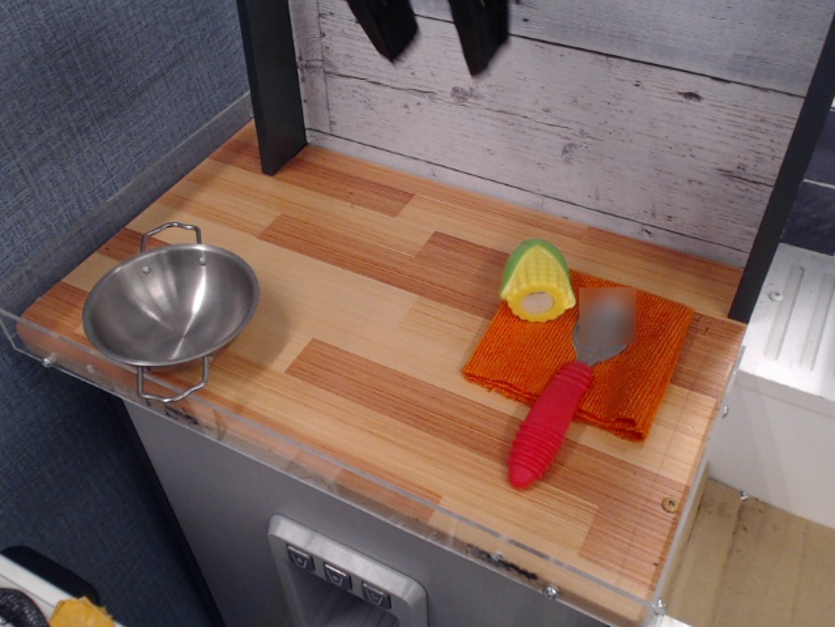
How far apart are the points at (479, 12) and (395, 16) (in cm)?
7.1
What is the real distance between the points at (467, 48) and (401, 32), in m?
0.058
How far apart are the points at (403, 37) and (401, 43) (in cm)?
0.4
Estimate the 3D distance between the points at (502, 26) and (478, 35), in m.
0.027
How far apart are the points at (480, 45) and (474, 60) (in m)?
0.012
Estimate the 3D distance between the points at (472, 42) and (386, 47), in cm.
6.1
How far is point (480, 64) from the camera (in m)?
0.379
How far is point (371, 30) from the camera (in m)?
0.404
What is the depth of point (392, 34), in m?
0.412
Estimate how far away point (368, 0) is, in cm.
39.1
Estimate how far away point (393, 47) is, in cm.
41.6
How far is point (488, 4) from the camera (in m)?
0.357
